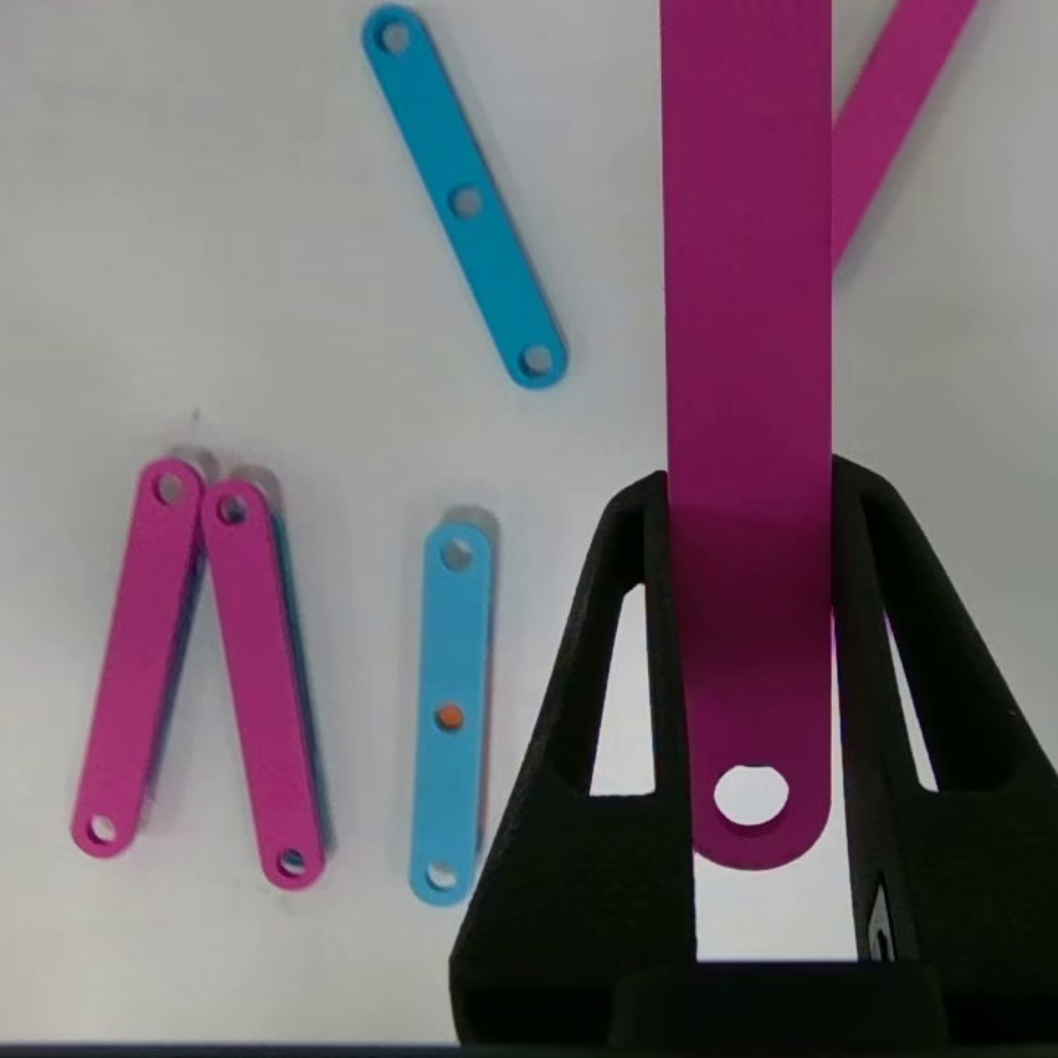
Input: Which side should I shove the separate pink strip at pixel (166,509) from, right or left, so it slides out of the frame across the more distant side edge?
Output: left
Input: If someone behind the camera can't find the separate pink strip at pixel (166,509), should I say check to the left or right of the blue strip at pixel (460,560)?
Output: left
